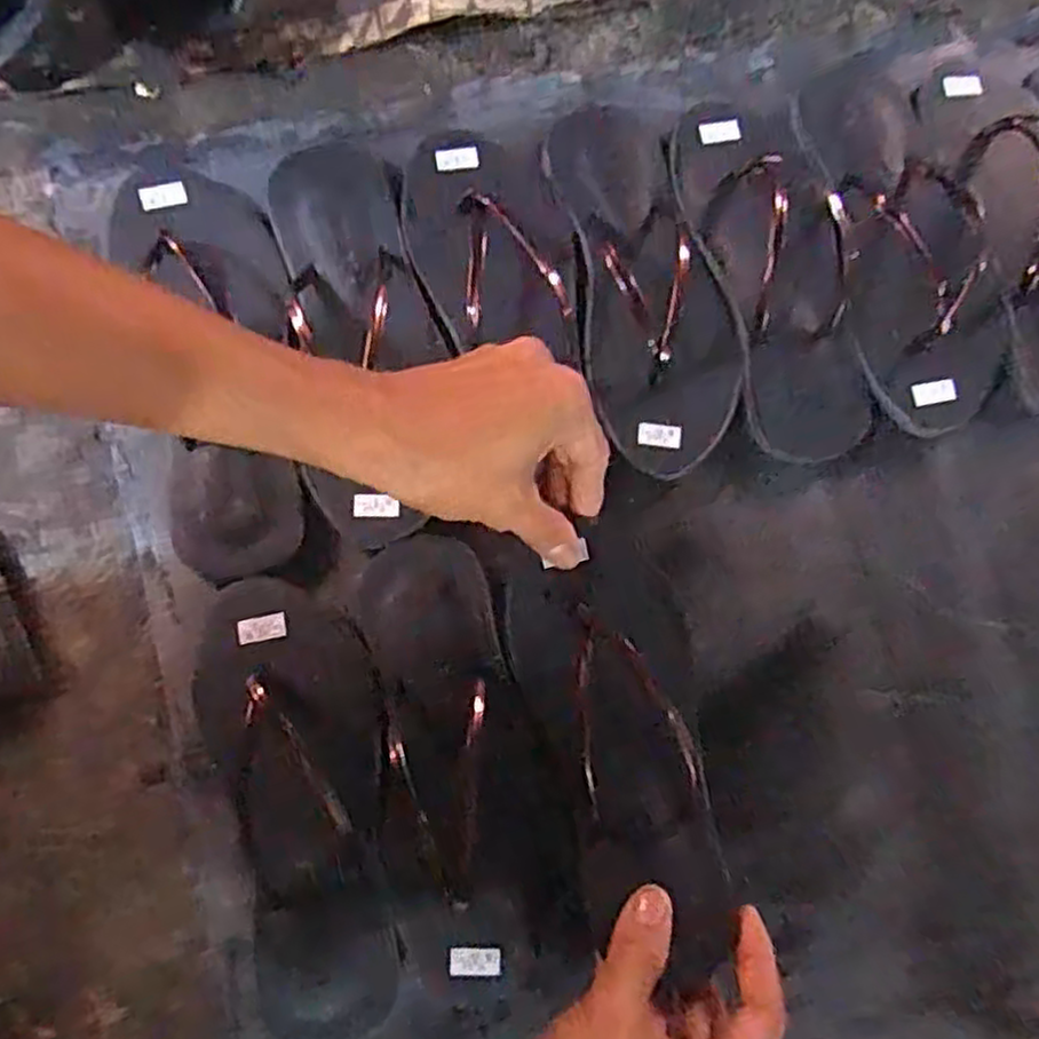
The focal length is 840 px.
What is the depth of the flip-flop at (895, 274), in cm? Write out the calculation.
Endpoints: (860, 64), (955, 431)
Actual size ≈ 23.0 cm
Size in the image = √((955 − 860)² + (431 − 64)²) = 379 px
Distance from the camera = focal length × actual size / size in the image = 840 × 23.0 / 379 = 51.0 cm
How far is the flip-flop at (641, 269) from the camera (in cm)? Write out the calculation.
Endpoints: (575, 110), (695, 469)
Actual size ≈ 21.8 cm
Size in the image = √((695 − 575)² + (469 − 110)²) = 379 px
Distance from the camera = focal length × actual size / size in the image = 840 × 21.8 / 379 = 48.3 cm
